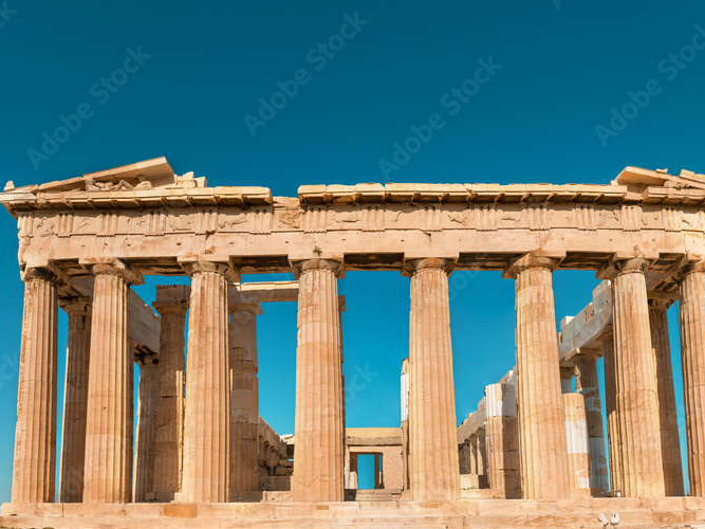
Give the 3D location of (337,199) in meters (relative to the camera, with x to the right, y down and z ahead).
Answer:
(-0.47, -2.05, 29.01)

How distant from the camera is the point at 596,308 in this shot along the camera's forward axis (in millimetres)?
35094

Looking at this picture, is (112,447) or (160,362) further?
(160,362)

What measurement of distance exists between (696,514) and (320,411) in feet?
36.9

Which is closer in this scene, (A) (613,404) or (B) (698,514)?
(B) (698,514)

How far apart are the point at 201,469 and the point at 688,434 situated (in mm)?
15072

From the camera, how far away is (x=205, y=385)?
28.1 meters

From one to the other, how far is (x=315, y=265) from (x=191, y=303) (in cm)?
407

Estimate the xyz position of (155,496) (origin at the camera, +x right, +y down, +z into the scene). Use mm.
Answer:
(-6908, 8154, 32500)

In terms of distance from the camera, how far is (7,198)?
2914cm

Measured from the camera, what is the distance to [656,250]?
29.2 m

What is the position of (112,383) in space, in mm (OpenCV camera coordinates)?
(-7412, 3673, 28560)

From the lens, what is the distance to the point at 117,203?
96.0 feet

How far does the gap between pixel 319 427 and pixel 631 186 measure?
42.1ft

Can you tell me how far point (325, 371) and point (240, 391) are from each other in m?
7.47

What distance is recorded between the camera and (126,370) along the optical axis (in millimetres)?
29209

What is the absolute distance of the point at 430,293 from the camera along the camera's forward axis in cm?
2866

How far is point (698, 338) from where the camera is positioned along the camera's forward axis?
2892 centimetres

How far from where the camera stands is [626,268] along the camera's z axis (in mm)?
29214

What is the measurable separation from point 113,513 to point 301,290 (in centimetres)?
855

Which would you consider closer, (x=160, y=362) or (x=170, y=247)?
(x=170, y=247)
